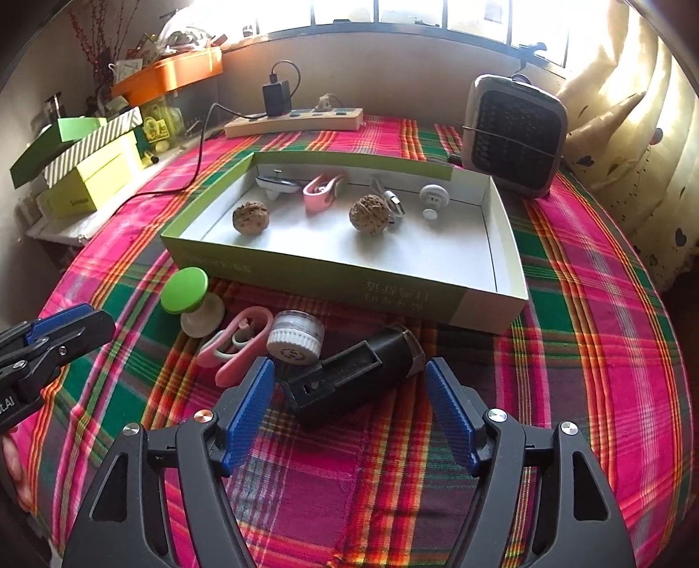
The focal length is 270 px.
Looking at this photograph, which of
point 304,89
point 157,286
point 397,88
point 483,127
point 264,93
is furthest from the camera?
point 304,89

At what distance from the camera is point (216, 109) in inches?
19.46

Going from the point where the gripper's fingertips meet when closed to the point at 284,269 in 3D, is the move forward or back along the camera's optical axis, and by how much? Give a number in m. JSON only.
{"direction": "forward", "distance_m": 0.019}

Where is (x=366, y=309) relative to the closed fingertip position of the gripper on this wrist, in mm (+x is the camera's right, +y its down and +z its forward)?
(10, -27, 30)

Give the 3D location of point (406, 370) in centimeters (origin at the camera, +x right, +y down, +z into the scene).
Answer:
(2.7, 3.5, 11.9)

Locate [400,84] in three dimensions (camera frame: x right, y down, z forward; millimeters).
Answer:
(109, -431, 423)

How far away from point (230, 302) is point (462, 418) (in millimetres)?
150

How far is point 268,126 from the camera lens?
39.2cm

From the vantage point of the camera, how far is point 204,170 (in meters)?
0.312

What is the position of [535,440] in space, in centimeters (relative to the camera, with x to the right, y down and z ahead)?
(6.0, 4.7, 6.1)

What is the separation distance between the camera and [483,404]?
7.9 cm

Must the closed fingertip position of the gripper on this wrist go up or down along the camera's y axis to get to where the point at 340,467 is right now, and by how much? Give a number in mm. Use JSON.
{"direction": "down", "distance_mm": 43}

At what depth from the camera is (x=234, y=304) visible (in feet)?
0.540

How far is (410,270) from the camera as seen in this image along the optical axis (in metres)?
0.178

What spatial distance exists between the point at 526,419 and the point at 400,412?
0.074m

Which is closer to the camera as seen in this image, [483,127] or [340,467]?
[340,467]

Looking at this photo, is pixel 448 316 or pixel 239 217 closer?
pixel 448 316

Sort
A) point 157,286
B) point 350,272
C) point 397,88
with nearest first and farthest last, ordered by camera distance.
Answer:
point 350,272
point 157,286
point 397,88

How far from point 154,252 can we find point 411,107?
1.756 feet

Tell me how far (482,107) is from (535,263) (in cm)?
17.0

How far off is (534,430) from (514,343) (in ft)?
0.290

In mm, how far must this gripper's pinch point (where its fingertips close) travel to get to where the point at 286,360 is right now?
33

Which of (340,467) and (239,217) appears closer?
(340,467)

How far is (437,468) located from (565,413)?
0.088 meters

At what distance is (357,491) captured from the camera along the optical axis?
97mm

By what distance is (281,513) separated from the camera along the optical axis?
9.0cm

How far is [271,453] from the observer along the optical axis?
109 millimetres
